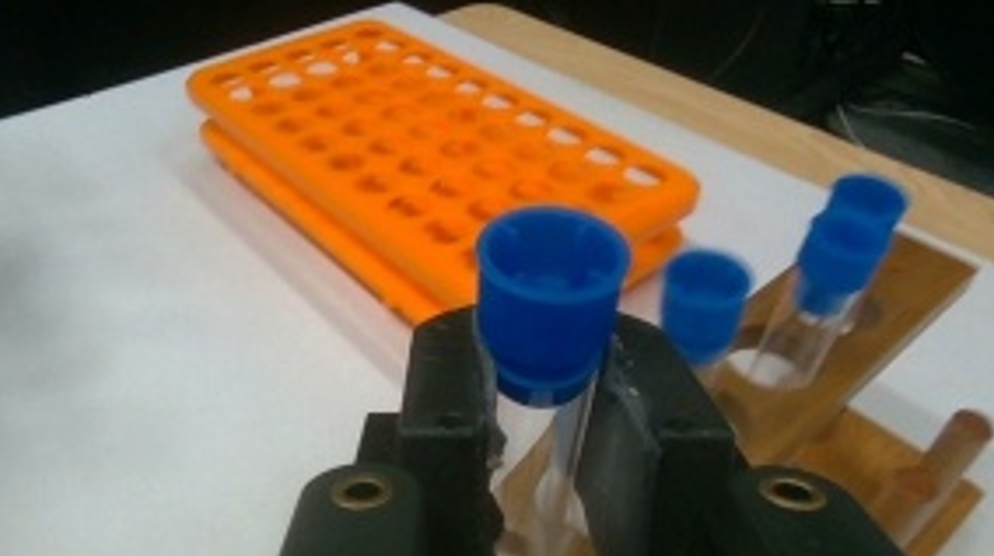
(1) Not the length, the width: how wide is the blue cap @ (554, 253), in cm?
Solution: roughly 1.3 centimetres
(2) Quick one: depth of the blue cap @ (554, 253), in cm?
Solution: roughly 7.4 centimetres
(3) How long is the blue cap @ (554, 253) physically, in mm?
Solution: roughly 19 millimetres
